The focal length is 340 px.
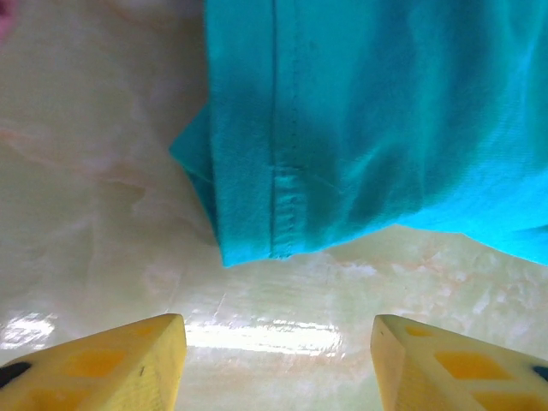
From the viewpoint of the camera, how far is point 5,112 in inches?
3.81

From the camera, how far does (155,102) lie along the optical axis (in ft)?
0.36

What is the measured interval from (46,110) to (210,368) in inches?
4.13

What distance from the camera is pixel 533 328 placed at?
0.20 metres

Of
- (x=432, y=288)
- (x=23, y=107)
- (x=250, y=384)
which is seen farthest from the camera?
(x=432, y=288)

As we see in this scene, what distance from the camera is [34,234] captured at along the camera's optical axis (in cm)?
10.3

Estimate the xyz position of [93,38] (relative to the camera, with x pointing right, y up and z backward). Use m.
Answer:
(-0.055, 0.051, -0.102)

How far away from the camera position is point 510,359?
6.6 centimetres

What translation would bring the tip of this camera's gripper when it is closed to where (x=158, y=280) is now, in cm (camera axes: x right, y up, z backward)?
(-4.1, 0.3, -2.2)

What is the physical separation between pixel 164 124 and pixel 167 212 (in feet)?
0.10

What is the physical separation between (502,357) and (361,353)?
0.09 meters

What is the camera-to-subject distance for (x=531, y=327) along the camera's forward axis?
0.20 metres

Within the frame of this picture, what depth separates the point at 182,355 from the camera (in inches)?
3.68

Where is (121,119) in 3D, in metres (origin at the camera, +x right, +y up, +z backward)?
(-0.049, 0.028, -0.108)

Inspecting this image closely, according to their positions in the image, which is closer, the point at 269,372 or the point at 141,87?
the point at 141,87

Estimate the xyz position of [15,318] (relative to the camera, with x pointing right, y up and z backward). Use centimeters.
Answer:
(-8.0, -3.5, -10.4)

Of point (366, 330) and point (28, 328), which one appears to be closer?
point (28, 328)

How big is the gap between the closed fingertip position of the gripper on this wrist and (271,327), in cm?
4.4

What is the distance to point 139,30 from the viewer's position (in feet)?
0.35

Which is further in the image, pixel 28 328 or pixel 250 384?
pixel 250 384

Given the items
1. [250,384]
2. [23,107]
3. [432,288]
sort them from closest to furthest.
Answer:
[23,107], [250,384], [432,288]

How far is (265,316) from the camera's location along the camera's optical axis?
13.4cm

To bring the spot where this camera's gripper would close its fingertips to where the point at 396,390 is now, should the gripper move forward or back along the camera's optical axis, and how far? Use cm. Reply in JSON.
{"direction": "back", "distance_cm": 1.8}

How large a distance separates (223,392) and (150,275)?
56mm

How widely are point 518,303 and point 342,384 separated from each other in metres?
0.12

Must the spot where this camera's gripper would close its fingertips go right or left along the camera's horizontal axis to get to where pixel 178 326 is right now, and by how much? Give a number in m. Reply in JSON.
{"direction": "left", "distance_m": 0.026}
